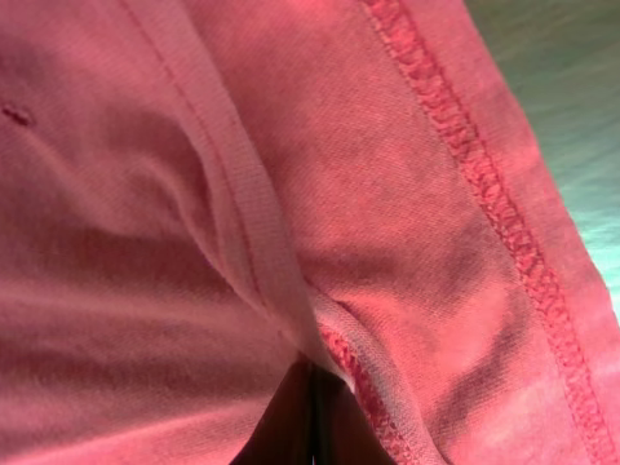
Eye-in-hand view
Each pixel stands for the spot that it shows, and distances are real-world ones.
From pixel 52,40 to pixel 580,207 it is 11cm.
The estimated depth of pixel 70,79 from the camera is 8cm.
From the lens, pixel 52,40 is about 8cm away.
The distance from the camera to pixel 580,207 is 8cm.
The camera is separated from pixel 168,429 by 10cm.
